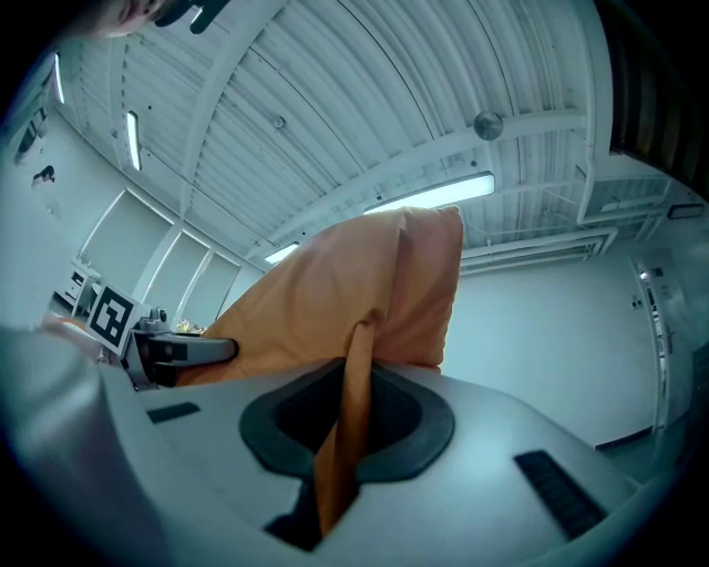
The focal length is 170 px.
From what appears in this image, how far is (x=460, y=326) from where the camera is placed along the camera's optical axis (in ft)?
5.92

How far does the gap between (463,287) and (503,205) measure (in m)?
1.13

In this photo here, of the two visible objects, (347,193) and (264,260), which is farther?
(264,260)

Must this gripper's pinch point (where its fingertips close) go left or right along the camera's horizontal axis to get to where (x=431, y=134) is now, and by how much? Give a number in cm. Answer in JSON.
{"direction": "right", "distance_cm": 65.9}

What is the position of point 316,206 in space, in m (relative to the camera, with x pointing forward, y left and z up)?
(1.911, 0.453, 0.845)

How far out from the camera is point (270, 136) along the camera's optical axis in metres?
1.31

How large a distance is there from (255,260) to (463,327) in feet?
14.30

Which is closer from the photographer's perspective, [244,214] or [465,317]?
[465,317]

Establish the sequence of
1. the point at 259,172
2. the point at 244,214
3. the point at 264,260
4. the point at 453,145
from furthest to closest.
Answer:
the point at 264,260, the point at 244,214, the point at 259,172, the point at 453,145

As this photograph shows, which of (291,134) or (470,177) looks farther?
(291,134)

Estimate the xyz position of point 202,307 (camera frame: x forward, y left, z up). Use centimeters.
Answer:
(286.5, 328.4, -67.0)

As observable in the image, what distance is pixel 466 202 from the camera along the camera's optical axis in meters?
1.51

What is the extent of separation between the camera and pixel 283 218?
7.956 feet

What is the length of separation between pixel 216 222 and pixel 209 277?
1.27 meters

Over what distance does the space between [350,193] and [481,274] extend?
1.96 m

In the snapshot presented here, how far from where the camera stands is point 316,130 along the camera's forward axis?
123.6 cm

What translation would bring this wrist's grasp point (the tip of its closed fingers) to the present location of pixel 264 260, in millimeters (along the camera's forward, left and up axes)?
(3636, 2148, 431)

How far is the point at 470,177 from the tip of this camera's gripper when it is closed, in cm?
149.5

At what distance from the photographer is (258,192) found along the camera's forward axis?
2006mm

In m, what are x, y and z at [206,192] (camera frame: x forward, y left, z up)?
(2.057, 2.434, 1.397)

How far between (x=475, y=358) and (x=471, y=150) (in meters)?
2.08

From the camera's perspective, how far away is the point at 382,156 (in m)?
1.37

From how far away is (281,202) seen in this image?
6.946ft

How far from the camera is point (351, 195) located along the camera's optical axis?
1.65 m

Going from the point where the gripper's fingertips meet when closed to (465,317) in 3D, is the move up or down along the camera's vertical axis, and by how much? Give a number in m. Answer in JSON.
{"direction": "down", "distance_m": 0.451}

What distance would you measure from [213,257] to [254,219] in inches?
70.34

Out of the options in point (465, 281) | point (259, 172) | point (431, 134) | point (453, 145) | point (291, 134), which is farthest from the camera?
point (465, 281)
